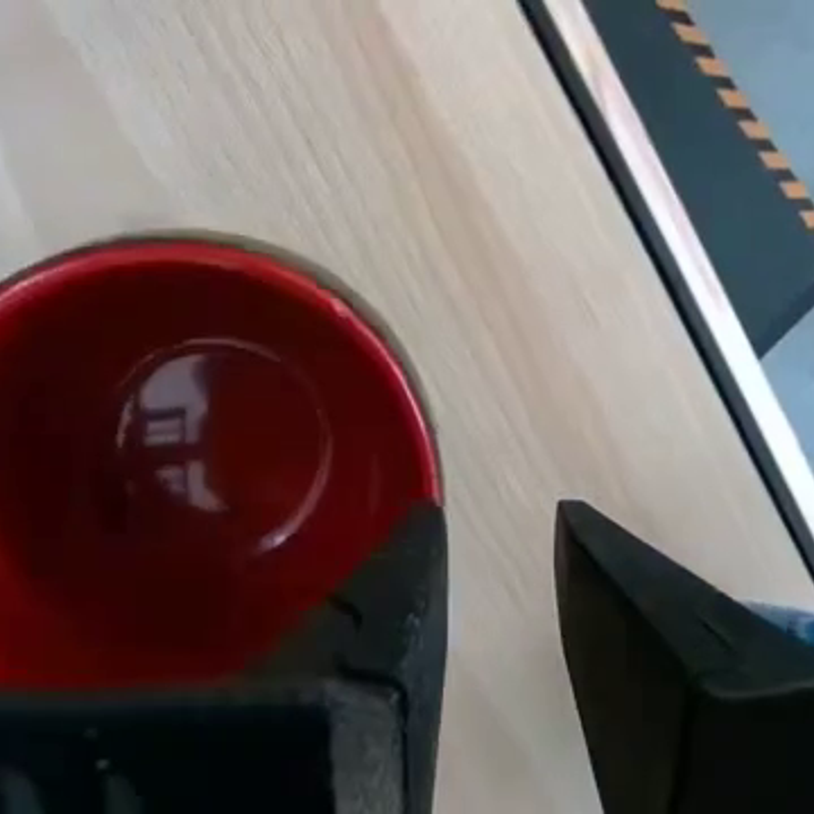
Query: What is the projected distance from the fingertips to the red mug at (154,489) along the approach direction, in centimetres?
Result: about 6.7 centimetres
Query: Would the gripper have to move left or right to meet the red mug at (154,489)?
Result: left
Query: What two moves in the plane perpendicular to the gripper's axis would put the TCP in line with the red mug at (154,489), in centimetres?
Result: 8.1 centimetres to the left, 2.7 centimetres down
